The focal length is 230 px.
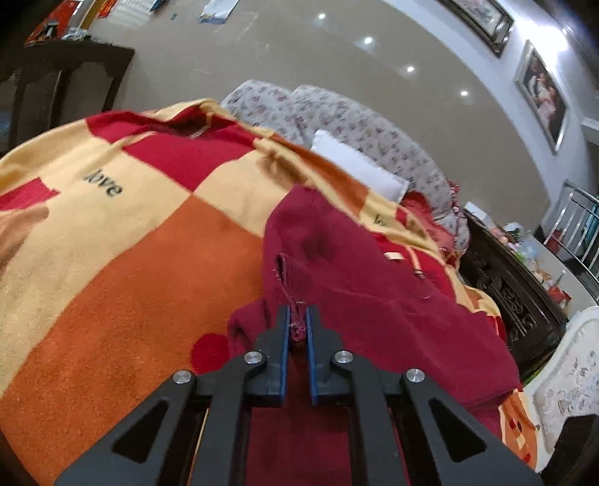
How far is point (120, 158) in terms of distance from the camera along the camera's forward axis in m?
0.18

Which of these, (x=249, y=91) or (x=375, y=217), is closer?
(x=375, y=217)

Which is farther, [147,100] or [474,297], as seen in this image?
[147,100]

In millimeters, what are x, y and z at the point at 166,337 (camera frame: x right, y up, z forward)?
(-75, -49, 110)

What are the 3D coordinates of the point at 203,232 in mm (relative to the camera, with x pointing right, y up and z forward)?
(-78, 16, 178)

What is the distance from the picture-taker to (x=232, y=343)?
13.2 cm

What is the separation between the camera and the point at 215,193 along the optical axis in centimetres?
21.0

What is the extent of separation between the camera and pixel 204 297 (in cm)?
14.4

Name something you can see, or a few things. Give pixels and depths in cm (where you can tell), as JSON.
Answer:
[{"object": "dark wooden table", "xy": [69, 56]}, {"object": "white pillow", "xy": [356, 165], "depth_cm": 75.8}, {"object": "dark red garment", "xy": [359, 284], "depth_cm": 21.4}, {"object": "floral headboard cushion", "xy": [356, 123], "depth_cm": 78.5}]

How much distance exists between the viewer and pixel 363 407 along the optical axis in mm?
54

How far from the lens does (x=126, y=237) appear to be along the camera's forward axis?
132 mm

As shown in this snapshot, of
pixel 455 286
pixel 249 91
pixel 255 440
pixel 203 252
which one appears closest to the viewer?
pixel 255 440

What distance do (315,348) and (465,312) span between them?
287mm

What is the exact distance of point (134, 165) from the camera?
0.590 feet

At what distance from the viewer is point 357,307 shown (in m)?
0.16

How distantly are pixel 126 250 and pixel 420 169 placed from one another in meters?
1.04

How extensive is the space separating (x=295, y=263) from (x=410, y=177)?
899 mm

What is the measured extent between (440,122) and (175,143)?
4.423ft
